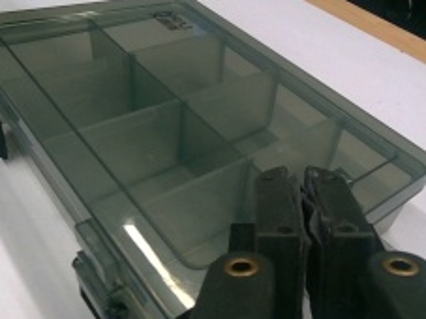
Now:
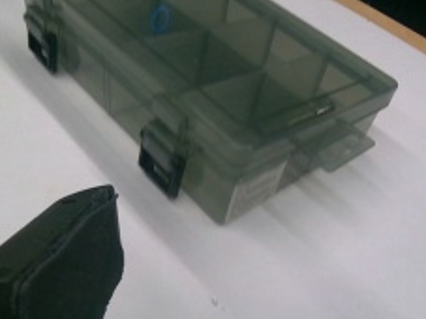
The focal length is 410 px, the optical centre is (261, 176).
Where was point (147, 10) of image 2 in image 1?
[118, 73]
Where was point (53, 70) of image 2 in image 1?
[3, 157]
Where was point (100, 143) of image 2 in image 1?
[41, 259]
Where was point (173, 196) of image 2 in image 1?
out of view
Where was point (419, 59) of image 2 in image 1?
out of view
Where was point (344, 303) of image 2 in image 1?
out of view
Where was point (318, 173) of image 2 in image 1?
hidden
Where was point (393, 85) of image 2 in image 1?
out of view
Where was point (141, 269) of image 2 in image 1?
out of view
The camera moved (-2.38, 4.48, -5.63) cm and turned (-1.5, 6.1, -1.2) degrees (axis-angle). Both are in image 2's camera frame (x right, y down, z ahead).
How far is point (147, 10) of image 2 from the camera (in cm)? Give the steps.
Match in image 1: (118, 73)
Lens distortion: small
Without the rotation = (118, 73) rotated by (1.5, -6.1, 1.2) degrees = (68, 53)
Parallax in x = 68 - 147 = -79 px
Pixels from centre = 68 - 261 = -193 px
Depth = (focal length × move right - pixels from centre × move ahead) / parallax = (410 × (-2.38) - (-193) × (-5.63)) / (-79) = (-975.8 - 1086.59) / (-79) = -2062.39 / (-79) = 26.1 cm
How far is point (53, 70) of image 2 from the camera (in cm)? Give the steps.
Match in image 1: (3, 157)
Lens distortion: small
Without the rotation = (3, 157) rotated by (1.5, -6.1, 1.2) degrees = (-63, 138)
Parallax in x = -63 - 53 = -116 px
Pixels from centre = -63 - 261 = -324 px
Depth = (focal length × move right - pixels from centre × move ahead) / parallax = (410 × (-2.38) - (-324) × (-5.63)) / (-116) = (-975.8 - 1824.12) / (-116) = -2799.92 / (-116) = 24.1 cm
